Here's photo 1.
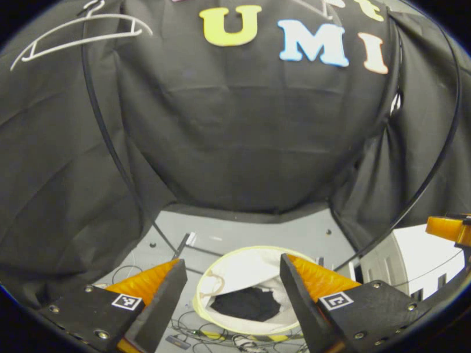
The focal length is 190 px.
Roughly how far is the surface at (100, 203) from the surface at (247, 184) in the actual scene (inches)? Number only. 35.2
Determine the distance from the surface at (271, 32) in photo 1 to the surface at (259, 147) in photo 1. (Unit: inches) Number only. 27.7
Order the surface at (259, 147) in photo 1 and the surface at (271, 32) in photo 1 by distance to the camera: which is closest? surface at (271, 32) in photo 1
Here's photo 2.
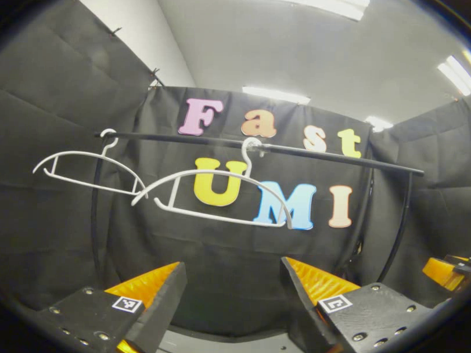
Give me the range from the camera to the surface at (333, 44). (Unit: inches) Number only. 60.4
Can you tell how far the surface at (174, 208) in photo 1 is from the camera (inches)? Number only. 52.5
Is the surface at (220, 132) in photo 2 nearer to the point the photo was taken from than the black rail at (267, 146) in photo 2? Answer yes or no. no
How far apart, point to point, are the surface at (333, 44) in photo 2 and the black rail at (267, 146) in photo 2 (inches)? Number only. 98.7
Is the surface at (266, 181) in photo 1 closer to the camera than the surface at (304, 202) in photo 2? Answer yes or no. no
